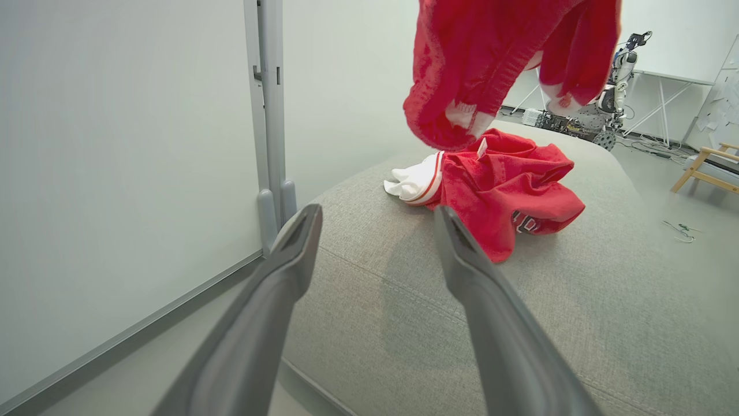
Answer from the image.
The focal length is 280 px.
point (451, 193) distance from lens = 34.0 centimetres
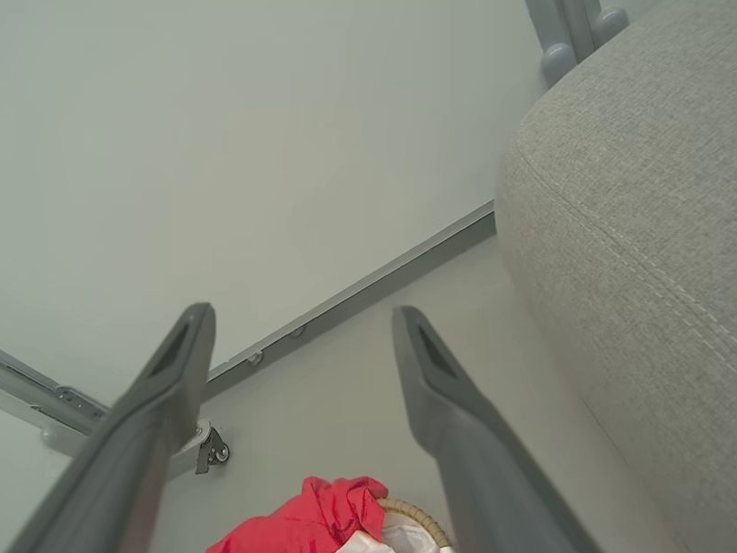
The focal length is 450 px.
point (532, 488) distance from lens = 6.8 centimetres
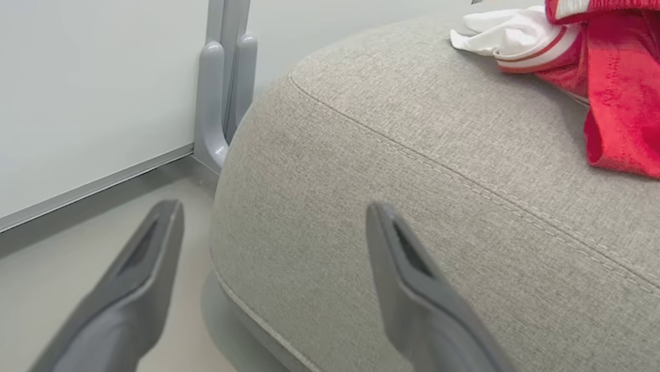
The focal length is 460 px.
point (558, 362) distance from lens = 27.0 centimetres
